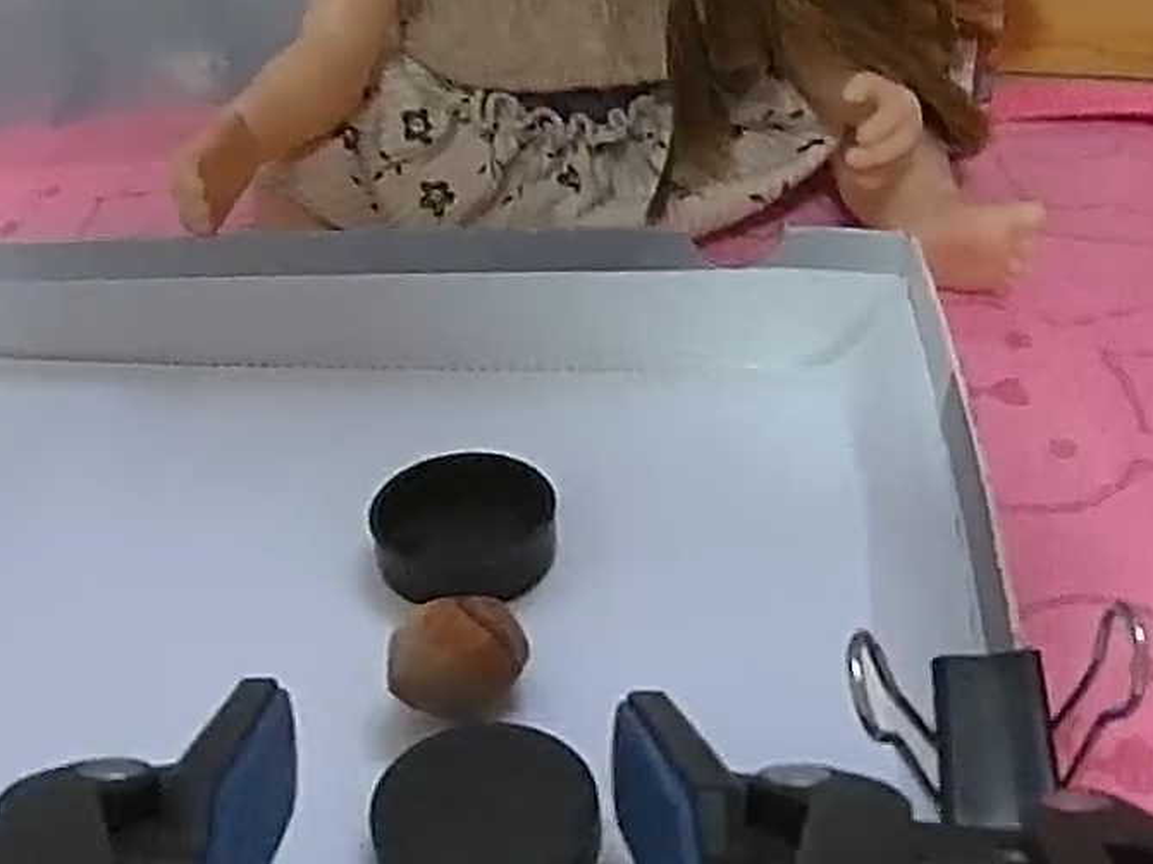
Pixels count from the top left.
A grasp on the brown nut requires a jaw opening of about 22 mm.
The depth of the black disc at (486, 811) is 177 mm.
